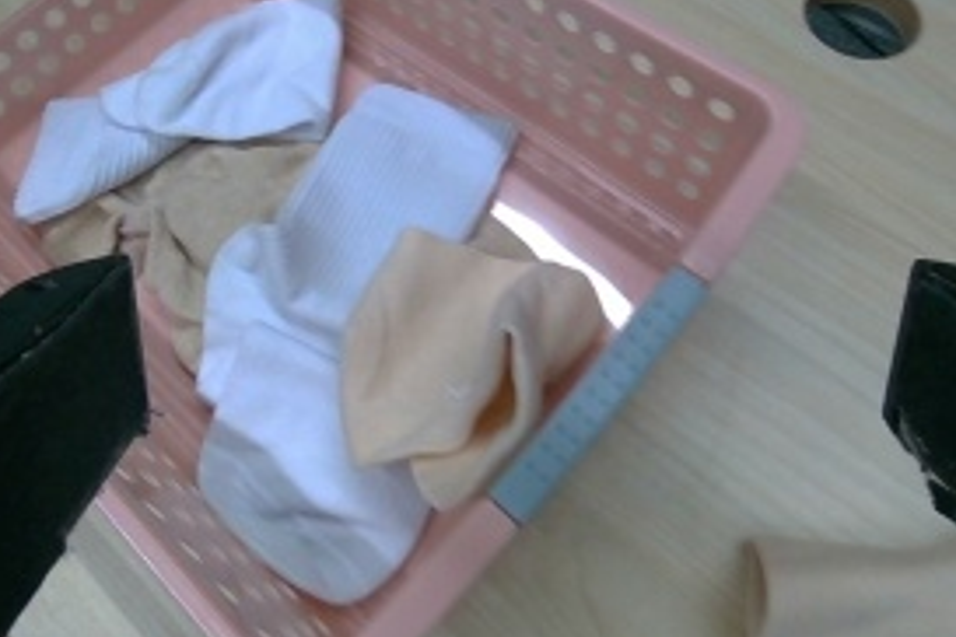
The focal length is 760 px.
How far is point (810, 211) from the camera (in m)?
0.297
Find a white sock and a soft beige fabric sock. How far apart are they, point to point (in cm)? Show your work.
White sock: pixel (239, 85), depth ≈ 32.7 cm
Soft beige fabric sock: pixel (432, 334), depth ≈ 25.6 cm
Gap in the image plane ≈ 12.9 cm
Depth gap = 32.7 - 25.6 = 7.1 cm
Total distance = √(gap in the image plane² + depth gap²) = √(12.9² + 7.1²) = 14.7 cm
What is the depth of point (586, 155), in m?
0.309
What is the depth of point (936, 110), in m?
0.312
